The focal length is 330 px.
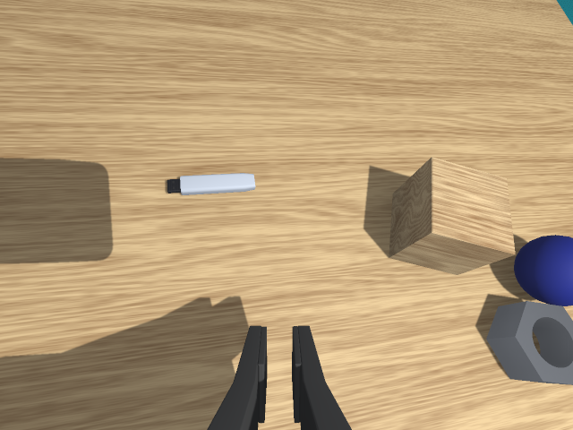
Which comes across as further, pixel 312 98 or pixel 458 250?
pixel 312 98

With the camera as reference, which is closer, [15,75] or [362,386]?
[362,386]

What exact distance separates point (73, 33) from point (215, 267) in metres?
0.18

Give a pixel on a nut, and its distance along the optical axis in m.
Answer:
(520, 346), 0.167 m

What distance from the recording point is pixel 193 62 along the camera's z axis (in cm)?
22.5

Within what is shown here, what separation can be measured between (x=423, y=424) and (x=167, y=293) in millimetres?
141

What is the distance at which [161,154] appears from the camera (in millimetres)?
193

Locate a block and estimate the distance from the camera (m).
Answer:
[451, 219], 0.161 m

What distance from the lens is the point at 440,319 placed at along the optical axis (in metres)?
0.19

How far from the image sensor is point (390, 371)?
17.0 centimetres

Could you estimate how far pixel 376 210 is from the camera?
0.21 metres

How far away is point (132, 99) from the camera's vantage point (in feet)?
0.67

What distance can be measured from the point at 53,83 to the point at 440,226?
231 millimetres

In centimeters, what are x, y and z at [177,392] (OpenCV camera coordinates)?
(-4.8, 7.9, 14.9)

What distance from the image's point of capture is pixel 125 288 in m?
0.16

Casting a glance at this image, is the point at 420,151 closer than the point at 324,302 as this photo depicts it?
No

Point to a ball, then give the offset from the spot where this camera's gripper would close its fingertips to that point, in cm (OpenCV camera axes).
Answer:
(547, 270), offset (14.1, -2.0, 5.7)

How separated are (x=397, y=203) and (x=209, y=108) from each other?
13.1 cm

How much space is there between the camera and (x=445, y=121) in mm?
248

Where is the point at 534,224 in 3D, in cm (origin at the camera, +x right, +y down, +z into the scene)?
(16.8, 0.6, 22.6)

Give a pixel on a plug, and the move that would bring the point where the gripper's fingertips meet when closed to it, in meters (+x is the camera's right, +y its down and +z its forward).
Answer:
(211, 184), offset (-0.039, -0.066, 0.065)
